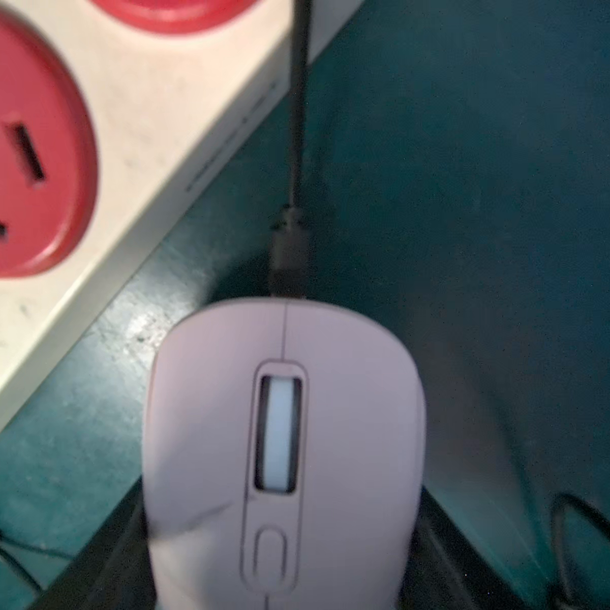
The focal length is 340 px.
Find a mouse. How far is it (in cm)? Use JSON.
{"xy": [286, 412], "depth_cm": 6.6}
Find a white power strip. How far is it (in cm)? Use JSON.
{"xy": [178, 96], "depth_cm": 4.9}
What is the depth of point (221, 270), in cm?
8.3
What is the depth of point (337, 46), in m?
0.07
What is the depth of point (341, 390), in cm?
6.6
